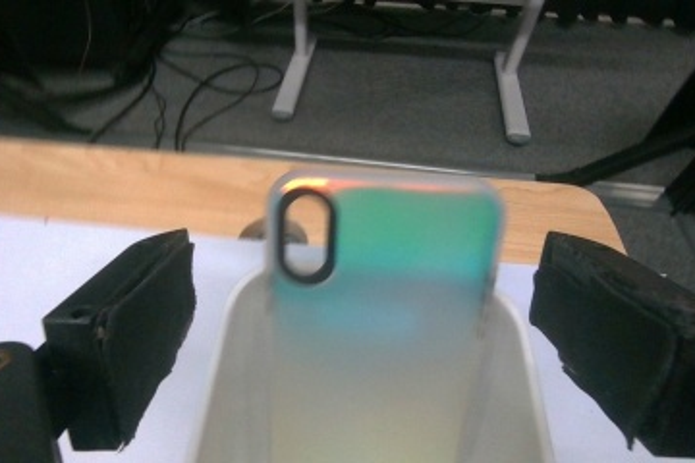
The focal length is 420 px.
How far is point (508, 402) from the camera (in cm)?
13.5
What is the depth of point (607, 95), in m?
1.47
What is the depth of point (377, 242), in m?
0.13
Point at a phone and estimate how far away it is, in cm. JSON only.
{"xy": [379, 294], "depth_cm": 13.8}
